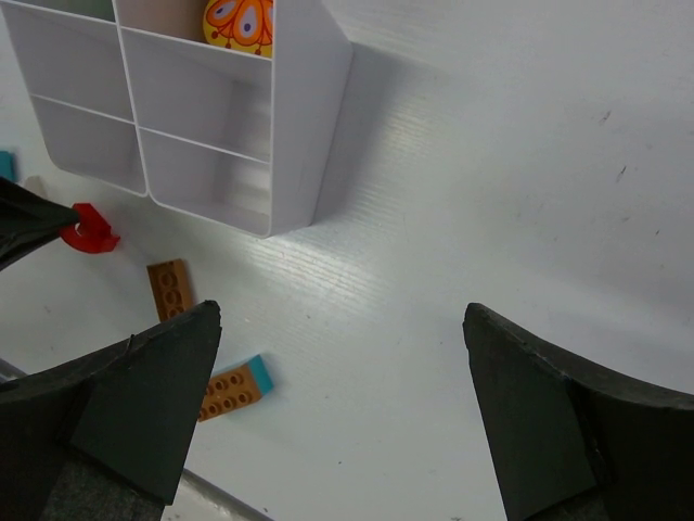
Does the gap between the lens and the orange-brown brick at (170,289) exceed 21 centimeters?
Yes.
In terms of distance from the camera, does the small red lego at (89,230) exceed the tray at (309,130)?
Yes.
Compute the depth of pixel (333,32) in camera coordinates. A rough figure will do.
26 centimeters.
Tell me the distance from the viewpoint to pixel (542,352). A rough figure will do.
10 centimeters.
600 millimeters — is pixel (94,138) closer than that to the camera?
Yes.
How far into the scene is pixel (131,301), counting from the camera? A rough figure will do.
40 centimeters.
